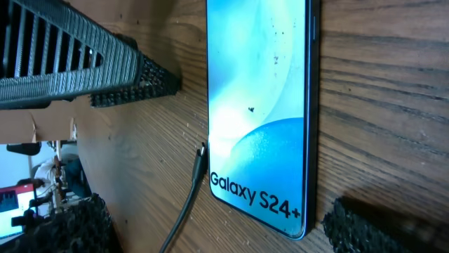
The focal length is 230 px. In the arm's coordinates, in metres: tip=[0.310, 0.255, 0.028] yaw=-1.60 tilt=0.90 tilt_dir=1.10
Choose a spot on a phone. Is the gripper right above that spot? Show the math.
Phone: at (262, 31)
Where the gripper would land: (269, 191)
Error right in the image ≈ -0.005 m
Error up in the image ≈ 0.080 m
Image right, in the arm's axes = (cos(yaw), sin(yaw)) = (cos(-1.60), sin(-1.60)) = (-0.029, -1.000)
Image up, in the arm's axes = (-sin(yaw), cos(yaw)) = (1.000, -0.029)
Move = error right × image right + error up × image up = -0.005 × (-0.029, -1.000) + 0.080 × (1.000, -0.029) = (0.080, 0.003) m
Goal = tip + move = (0.310, 0.255) + (0.080, 0.003) = (0.390, 0.258) m
Length of the move = √(0.080² + 0.003²) = 0.080 m
Lined up (within 0.02 m)? 0.080 ≥ 0.02, so no
